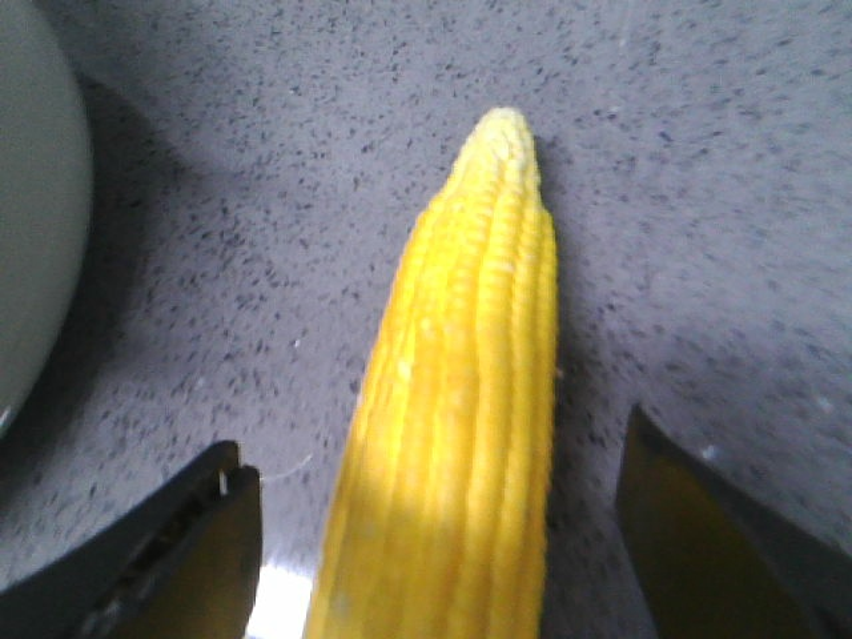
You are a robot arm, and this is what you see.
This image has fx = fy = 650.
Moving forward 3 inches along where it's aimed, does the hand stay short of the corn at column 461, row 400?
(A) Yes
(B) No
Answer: B
